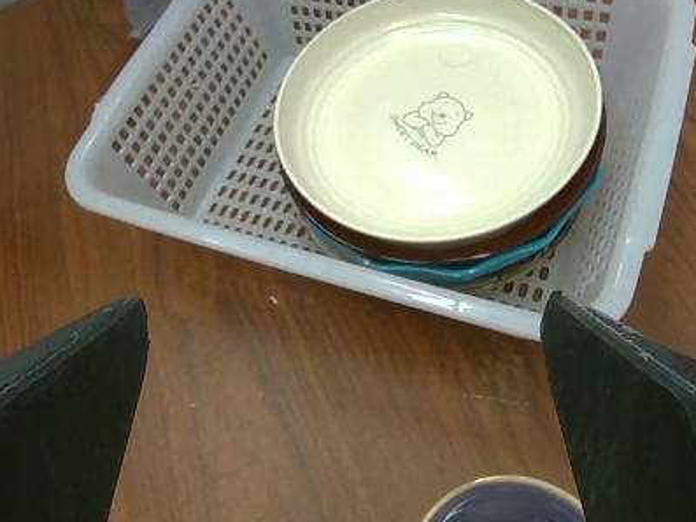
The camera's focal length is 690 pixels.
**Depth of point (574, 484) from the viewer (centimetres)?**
Roughly 39.1 centimetres from the viewpoint.

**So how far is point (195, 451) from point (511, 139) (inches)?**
~10.9 inches

